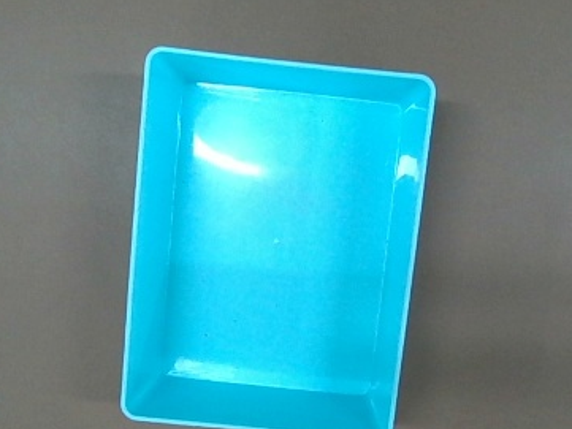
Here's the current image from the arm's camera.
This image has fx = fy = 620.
1. Next, the distance between the surface at (396, 339) and the surface at (379, 78). Use millimetres. A rough figure will do. Just the number.
229
2. I'm trying to tell which is farther from the camera, the surface at (379, 78) or the surface at (528, 412).
surface at (528, 412)
3. Any idea how far the surface at (129, 165) is from the surface at (528, 412)? Use millimetres. A rough figure will do. Just the number.
485
4. Camera distance of the surface at (482, 372)? Use millimetres. A rough figure will do. Just the number.
621
